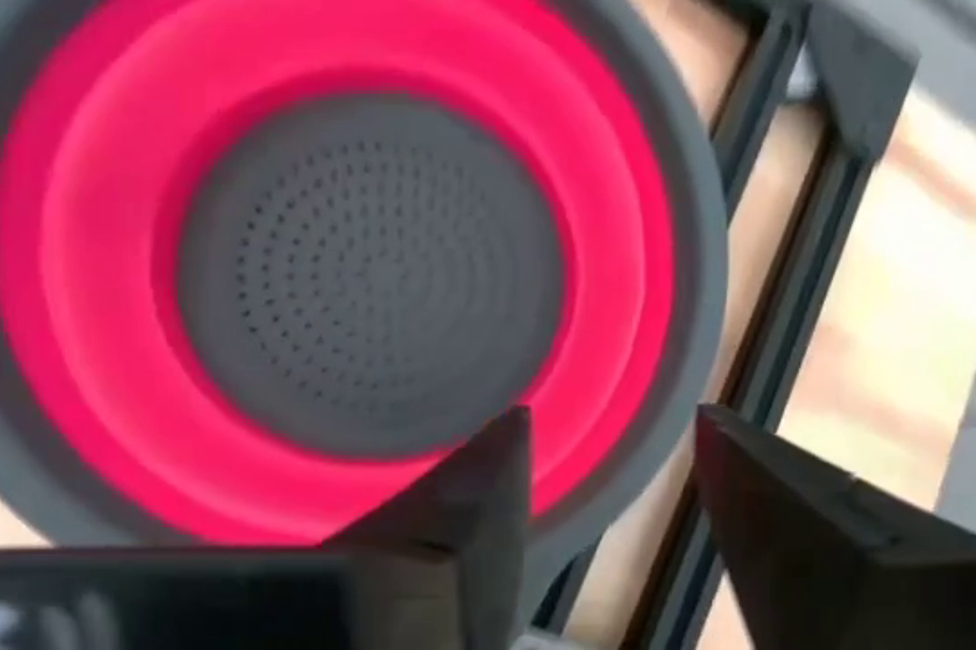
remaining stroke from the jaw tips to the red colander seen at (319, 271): 121 mm
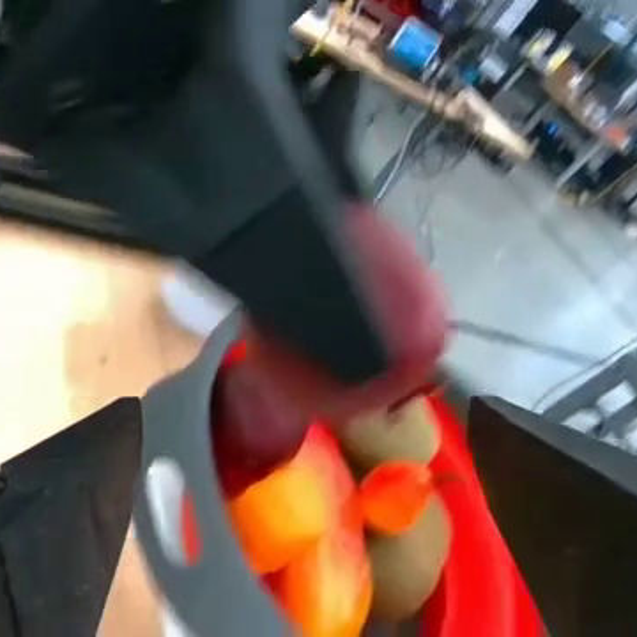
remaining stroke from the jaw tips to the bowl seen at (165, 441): 67 mm
